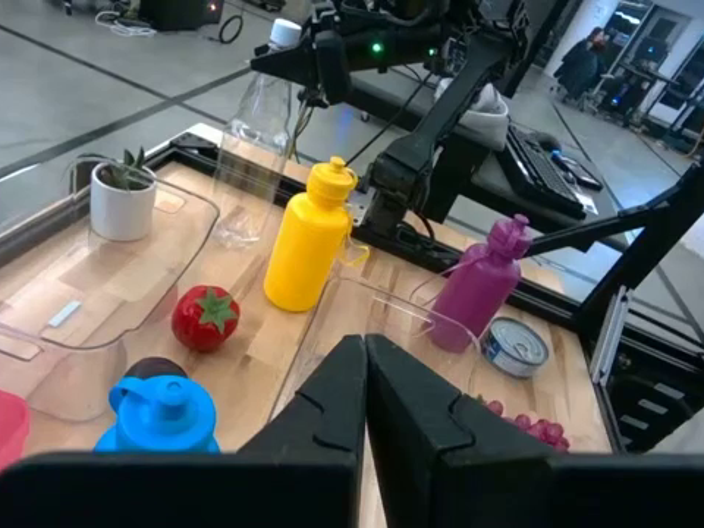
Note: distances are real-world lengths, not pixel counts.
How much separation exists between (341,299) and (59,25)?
403.1 cm

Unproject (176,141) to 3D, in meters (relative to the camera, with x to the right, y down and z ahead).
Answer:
(-0.300, -0.209, 0.795)

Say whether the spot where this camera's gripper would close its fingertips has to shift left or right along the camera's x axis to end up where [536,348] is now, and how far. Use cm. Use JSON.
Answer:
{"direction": "right", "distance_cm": 24.6}

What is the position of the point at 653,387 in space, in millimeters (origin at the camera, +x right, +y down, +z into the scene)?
(489, 202, 796)

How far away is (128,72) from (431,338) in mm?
3380

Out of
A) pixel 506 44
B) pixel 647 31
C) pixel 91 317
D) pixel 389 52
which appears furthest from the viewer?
pixel 647 31

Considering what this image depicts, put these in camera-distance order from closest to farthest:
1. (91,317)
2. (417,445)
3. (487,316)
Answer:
(417,445), (91,317), (487,316)

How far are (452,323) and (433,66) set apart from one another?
0.990ft

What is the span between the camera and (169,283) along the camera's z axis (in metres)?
0.551

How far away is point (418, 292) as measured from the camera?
28.53 inches

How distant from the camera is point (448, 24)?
51.2cm

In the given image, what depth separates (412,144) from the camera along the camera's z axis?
2.350ft

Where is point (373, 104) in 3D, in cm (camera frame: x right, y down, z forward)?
(4.4, -34.2, 102.9)

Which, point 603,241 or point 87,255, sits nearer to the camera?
point 87,255

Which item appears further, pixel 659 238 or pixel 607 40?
pixel 607 40

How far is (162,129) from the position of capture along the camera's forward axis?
2.735 metres

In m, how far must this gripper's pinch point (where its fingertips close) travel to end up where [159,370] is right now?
0.338

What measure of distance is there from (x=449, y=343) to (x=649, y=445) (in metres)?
0.504

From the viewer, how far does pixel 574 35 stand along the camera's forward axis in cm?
495.7

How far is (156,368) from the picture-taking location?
1.294 ft

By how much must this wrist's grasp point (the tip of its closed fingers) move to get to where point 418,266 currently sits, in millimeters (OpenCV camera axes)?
(104, -16, 677)

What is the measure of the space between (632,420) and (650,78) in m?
5.204

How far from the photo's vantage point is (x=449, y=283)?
61.3 cm

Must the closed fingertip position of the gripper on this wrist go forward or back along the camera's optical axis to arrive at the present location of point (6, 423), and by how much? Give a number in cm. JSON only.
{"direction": "forward", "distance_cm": 21.5}

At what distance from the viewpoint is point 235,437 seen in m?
0.426

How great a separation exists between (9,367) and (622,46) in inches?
229.23

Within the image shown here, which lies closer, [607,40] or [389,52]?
[389,52]
